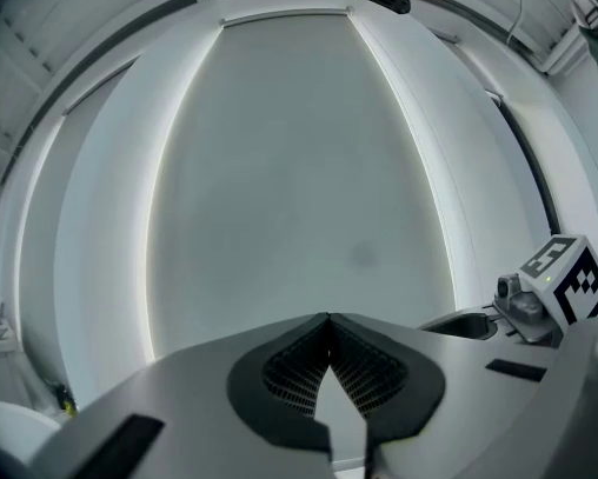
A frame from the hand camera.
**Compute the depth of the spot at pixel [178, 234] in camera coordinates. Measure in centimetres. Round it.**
About 40 centimetres

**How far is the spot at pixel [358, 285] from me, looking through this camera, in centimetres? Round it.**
About 34 centimetres

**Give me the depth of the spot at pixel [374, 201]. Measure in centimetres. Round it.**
About 37 centimetres

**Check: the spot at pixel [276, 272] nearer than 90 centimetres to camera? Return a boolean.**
True

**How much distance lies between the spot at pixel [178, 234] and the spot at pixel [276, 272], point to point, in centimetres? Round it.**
About 26 centimetres

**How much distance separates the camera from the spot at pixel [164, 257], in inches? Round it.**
About 15 inches

